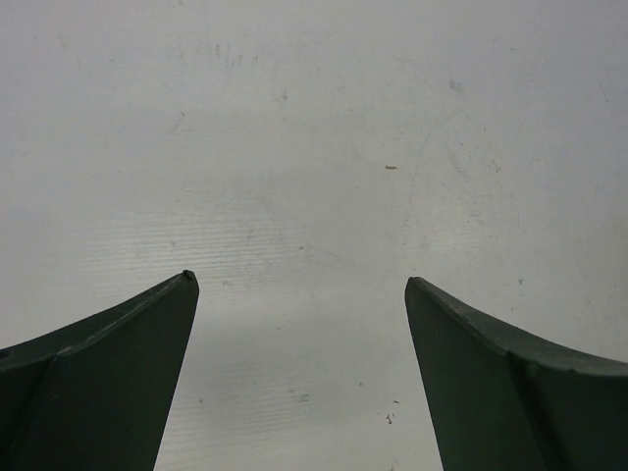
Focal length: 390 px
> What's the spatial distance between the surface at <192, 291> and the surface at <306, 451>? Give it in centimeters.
24.1cm
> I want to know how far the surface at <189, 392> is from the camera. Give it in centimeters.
31.0cm
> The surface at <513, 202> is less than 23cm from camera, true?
No
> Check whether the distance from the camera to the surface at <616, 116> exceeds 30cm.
Yes
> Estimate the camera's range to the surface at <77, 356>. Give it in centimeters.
7.7cm
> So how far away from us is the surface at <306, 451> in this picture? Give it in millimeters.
326mm
